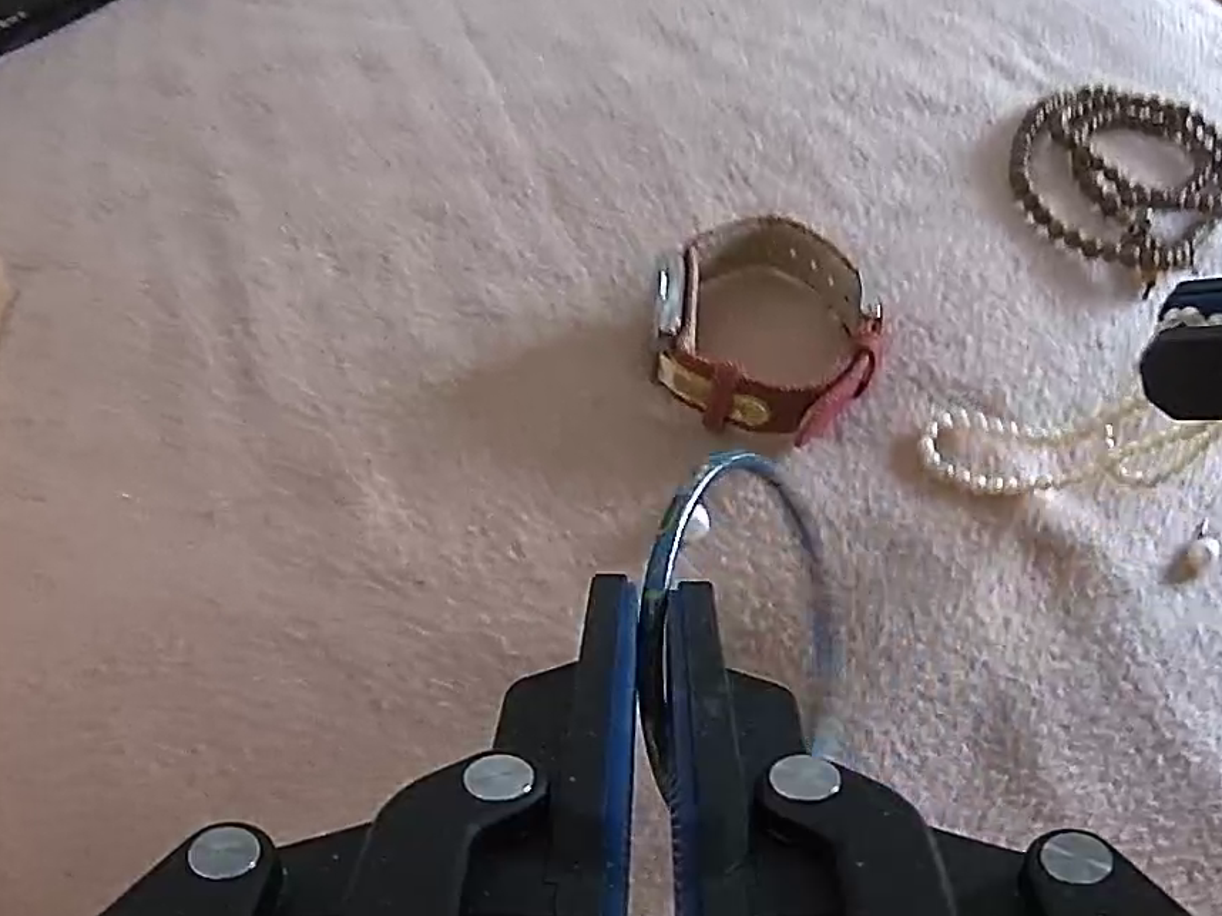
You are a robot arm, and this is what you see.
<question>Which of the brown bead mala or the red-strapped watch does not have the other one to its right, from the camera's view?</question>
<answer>the brown bead mala</answer>
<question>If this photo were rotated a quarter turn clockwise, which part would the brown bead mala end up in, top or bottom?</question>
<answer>bottom</answer>
